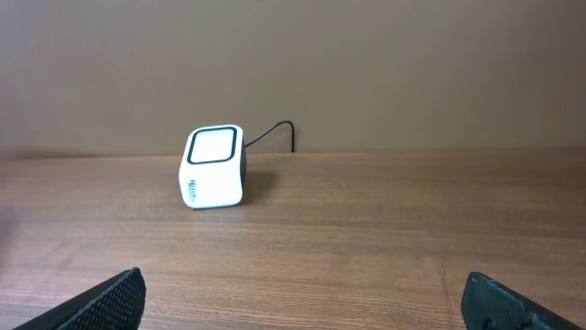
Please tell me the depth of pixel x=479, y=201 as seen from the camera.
43.3 centimetres
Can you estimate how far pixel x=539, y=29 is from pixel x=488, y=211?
29.4 centimetres
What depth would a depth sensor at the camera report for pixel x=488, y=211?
41.1 centimetres
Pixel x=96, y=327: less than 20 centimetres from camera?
yes
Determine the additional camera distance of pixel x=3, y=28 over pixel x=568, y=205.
23.7 centimetres
